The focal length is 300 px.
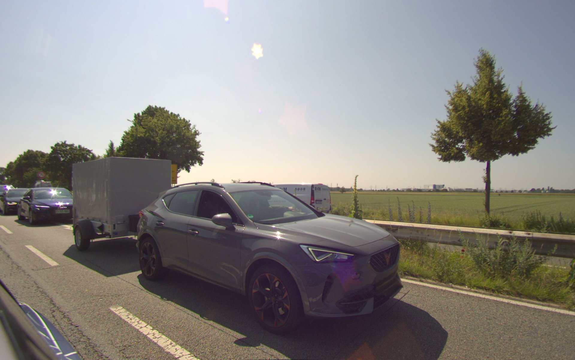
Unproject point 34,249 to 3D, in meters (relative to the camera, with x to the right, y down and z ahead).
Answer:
(-5.92, 1.63, 7.12)

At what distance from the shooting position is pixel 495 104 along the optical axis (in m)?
15.8

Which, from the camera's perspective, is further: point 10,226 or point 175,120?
point 175,120

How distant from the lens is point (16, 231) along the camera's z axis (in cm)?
1036

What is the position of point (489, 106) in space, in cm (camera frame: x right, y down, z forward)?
(1116, -380, 1613)

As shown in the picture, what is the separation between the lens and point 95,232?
679 cm

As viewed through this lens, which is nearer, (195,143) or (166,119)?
(166,119)

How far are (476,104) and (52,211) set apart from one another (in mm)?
20471

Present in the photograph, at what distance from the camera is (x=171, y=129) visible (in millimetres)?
36394

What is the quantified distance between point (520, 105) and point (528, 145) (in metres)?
2.38

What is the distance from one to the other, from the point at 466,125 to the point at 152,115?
37.2 metres

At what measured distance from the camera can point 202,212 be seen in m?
4.15

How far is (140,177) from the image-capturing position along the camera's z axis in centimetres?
669

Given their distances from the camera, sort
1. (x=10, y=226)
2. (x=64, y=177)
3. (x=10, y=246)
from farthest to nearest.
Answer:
(x=64, y=177), (x=10, y=226), (x=10, y=246)

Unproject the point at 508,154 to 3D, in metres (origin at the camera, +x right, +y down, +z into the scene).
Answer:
(12.83, -1.36, 16.97)

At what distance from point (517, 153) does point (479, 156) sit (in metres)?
2.80

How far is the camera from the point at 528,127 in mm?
15420

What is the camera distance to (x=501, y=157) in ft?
52.5

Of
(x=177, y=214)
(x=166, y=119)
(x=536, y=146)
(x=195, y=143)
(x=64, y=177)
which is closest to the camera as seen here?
(x=177, y=214)

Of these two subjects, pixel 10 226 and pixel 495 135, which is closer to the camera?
pixel 10 226

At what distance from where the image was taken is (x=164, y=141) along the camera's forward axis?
35.0m

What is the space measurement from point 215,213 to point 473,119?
16.9 metres

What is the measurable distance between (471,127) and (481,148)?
4.83ft
